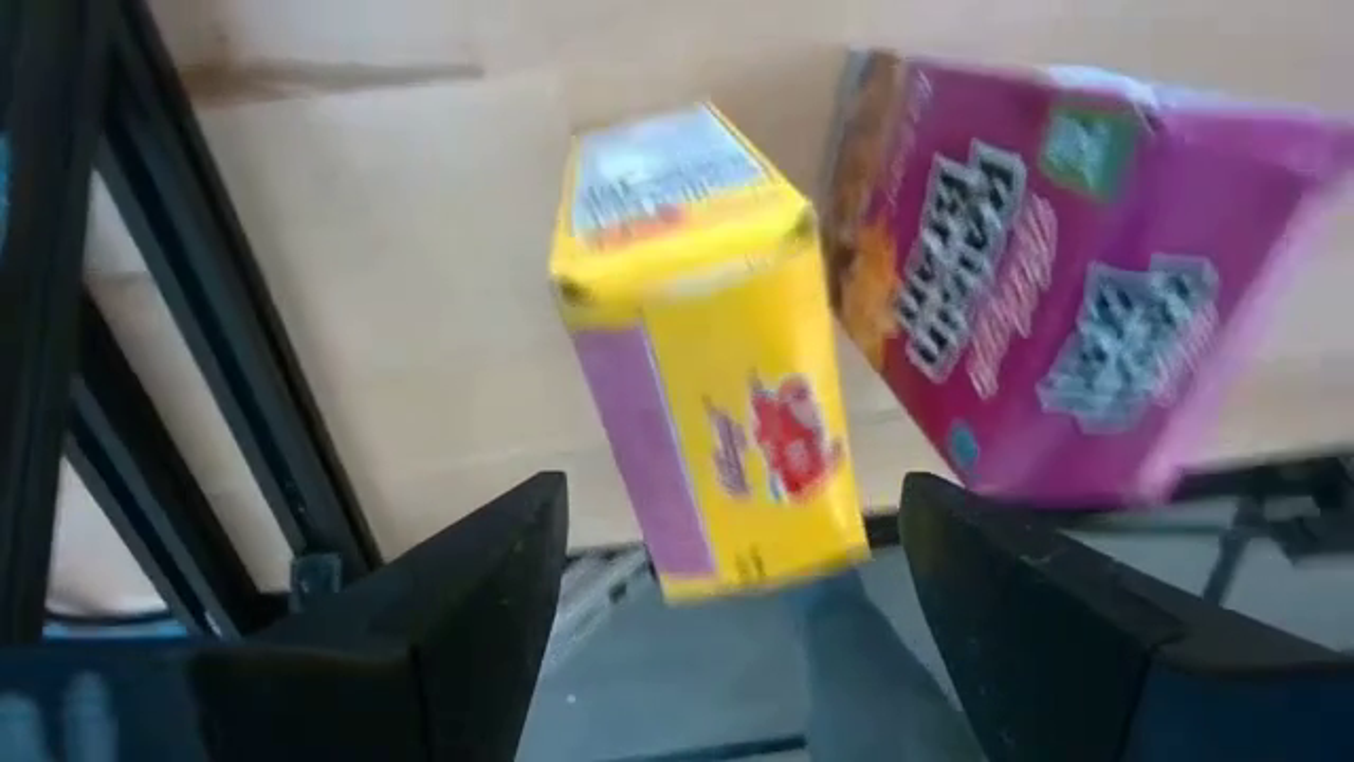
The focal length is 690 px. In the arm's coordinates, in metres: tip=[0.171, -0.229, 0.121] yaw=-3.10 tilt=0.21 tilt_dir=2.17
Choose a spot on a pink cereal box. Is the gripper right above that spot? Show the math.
Pink cereal box: pixel (1058, 276)
Spot straight below the gripper: (732, 465)
Offset right in the picture ≈ 0.056 m
Offset up in the picture ≈ 0.030 m
Picture right, in the arm's axes = (cos(yaw), sin(yaw)) = (cos(-3.10), sin(-3.10)) = (-0.999, -0.042)
Picture up, in the arm's axes = (-sin(yaw), cos(yaw)) = (0.042, -0.999)
Move = offset right · picture right + offset up · picture up = 0.056 · (-0.999, -0.042) + 0.030 · (0.042, -0.999) = (-0.055, -0.032) m
New position = tip + move = (0.171, -0.229) + (-0.055, -0.032) = (0.116, -0.261) m
Length of the move = √((-0.055)² + (-0.032)²) = 0.064 m
Lined up (within 0.02 m)? 0.064 ≥ 0.02, so no
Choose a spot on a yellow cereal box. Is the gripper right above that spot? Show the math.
Yellow cereal box: pixel (709, 363)
Spot straight below the gripper: (732, 465)
Offset right in the picture ≈ -0.004 m
Offset up in the picture ≈ 0.019 m
Picture right, in the arm's axes = (cos(yaw), sin(yaw)) = (cos(-3.10), sin(-3.10)) = (-0.999, -0.042)
Picture up, in the arm's axes = (-sin(yaw), cos(yaw)) = (0.042, -0.999)
Move = offset right · picture right + offset up · picture up = -0.004 · (-0.999, -0.042) + 0.019 · (0.042, -0.999) = (0.005, -0.019) m
New position = tip + move = (0.171, -0.229) + (0.005, -0.019) = (0.176, -0.248) m
Length of the move = √(0.005² + (-0.019)²) = 0.01965 m
Lined up (within 0.02 m)? 0.01965 < 0.02, so yes
